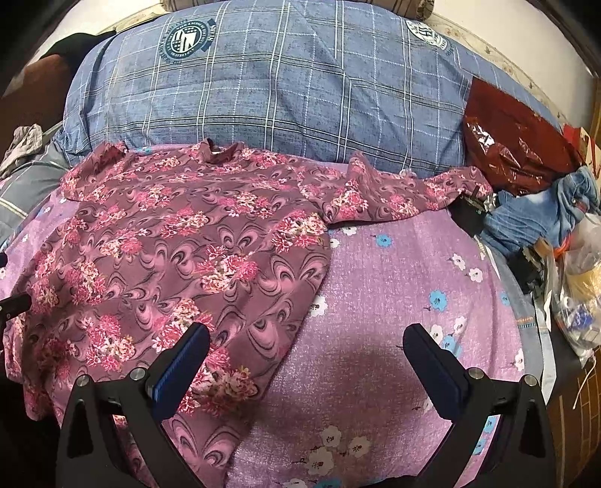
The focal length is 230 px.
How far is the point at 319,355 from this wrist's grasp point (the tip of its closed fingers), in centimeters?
8.6

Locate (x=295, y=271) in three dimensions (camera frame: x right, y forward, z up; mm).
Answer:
(-9, 231, -17)

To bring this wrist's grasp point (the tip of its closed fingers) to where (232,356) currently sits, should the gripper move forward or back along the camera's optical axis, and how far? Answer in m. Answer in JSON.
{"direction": "forward", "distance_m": 0.033}

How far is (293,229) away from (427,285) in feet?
0.589

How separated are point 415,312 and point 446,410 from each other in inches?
7.62

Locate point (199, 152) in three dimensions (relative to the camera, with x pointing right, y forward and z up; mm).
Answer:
(-196, 370, 191)

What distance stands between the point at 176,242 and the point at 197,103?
1.105 feet

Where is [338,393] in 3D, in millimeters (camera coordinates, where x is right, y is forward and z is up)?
(29, 171, -119)

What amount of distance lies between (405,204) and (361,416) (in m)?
0.317

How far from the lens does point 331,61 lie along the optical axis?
324 mm

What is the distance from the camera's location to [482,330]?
0.726 ft

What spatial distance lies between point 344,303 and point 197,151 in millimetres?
371

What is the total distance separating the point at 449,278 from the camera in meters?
0.272

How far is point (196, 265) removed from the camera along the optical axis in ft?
0.700

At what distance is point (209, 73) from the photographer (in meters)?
0.331

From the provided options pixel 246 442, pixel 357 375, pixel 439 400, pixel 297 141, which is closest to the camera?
pixel 439 400

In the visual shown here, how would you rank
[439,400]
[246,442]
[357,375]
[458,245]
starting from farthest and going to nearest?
[458,245] > [357,375] > [246,442] > [439,400]

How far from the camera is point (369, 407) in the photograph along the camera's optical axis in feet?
0.537

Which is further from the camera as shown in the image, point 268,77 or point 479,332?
point 268,77

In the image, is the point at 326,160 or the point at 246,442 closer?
the point at 246,442

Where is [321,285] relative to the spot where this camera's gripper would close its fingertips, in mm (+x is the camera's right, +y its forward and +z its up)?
(17, 117, 4)

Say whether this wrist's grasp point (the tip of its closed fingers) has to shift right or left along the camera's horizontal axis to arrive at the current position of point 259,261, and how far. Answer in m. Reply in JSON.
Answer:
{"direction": "left", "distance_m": 0.046}

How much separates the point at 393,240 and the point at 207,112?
424 millimetres

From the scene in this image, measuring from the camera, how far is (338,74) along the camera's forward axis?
33.6 cm

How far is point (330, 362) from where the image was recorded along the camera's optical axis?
19.1 cm

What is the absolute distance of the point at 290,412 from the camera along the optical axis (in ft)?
0.513

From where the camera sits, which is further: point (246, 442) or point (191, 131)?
point (191, 131)
